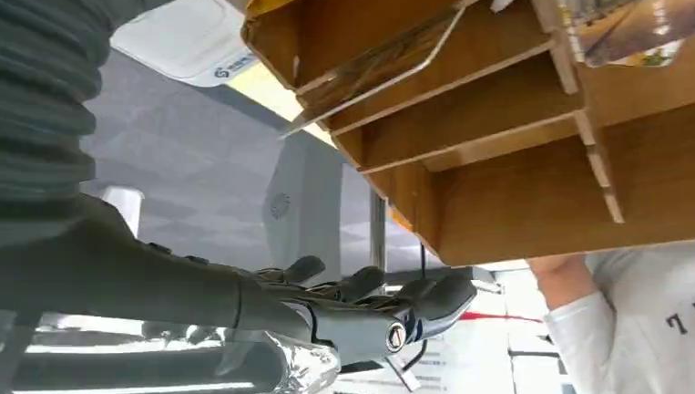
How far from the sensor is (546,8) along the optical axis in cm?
12.5

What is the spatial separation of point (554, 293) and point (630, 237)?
59.5 centimetres

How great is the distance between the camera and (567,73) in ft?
0.444

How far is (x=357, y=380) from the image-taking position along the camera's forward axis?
233.76 inches

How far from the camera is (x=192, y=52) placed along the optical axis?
22.9cm

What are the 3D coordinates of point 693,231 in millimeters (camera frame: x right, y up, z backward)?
(151, -15, -166)

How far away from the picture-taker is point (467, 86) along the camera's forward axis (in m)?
0.173

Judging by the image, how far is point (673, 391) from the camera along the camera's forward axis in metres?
0.591

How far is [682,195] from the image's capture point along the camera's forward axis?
172mm

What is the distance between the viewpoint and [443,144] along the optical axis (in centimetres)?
17.3

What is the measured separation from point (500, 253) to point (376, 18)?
142mm

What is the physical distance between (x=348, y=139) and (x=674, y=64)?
15.1 centimetres

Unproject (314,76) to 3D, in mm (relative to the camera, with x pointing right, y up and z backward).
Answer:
(-14, 51, -168)

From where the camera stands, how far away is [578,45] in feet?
0.553

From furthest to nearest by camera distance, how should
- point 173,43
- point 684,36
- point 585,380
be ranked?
point 585,380, point 173,43, point 684,36

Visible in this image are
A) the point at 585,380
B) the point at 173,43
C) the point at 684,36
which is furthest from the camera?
the point at 585,380

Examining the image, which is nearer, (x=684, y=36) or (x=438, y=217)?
(x=684, y=36)

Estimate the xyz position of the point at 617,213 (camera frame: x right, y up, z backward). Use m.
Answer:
(0.124, -0.008, -0.177)

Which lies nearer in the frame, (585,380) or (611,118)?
(611,118)

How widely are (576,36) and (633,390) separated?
69.6cm

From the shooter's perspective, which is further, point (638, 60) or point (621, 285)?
point (621, 285)

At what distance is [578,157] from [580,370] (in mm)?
632

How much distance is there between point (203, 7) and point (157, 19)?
26 millimetres
